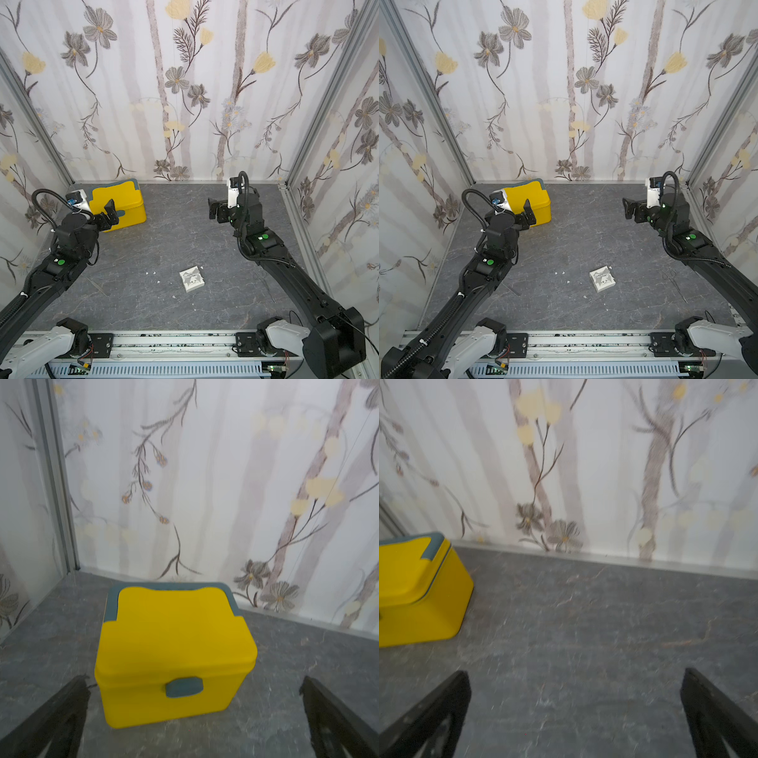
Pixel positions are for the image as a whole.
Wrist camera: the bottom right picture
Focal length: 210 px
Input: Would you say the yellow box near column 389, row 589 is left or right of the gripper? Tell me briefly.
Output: Easy: left.
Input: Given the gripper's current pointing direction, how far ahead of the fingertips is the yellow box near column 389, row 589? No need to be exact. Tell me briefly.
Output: About 23 cm.
